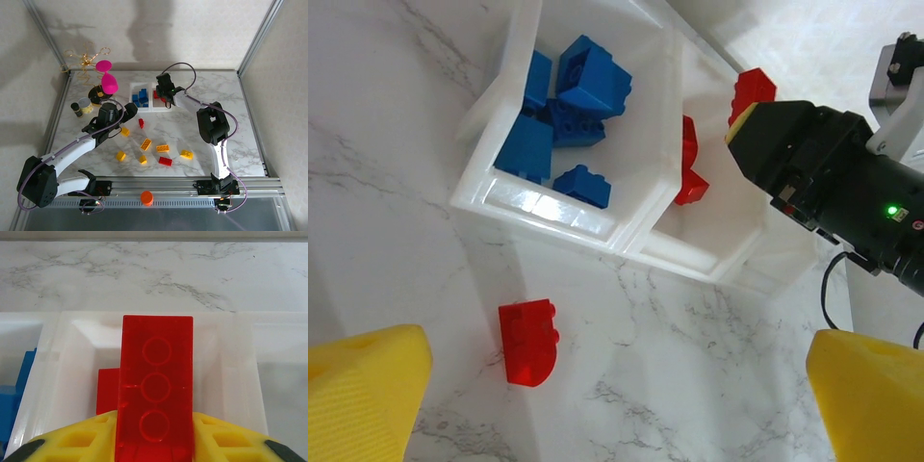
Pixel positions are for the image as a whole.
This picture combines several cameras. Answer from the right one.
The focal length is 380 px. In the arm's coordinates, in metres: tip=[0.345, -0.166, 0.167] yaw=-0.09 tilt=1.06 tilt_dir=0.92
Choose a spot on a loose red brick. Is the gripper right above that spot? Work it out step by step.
Loose red brick: pixel (530, 342)
Going straight down, the gripper lands at: (424, 345)
Gap right in the image ~ 0.047 m
Gap up in the image ~ 0.003 m
Image right, in the arm's axes = (cos(yaw), sin(yaw)) = (cos(-0.09), sin(-0.09)) = (0.996, -0.090)
Image up, in the arm's axes = (-sin(yaw), cos(yaw)) = (0.090, 0.996)
Move = gap right * image right + gap up * image up = 0.047 * (0.996, -0.090) + 0.003 * (0.090, 0.996) = (0.047, -0.001) m
New position = tip + move = (0.345, -0.166) + (0.047, -0.001) = (0.392, -0.167) m
Distance to move = sqrt(0.047**2 + (-0.001)**2) = 0.047 m
Lined up (within 0.02 m)? 0.047 >= 0.02, so no
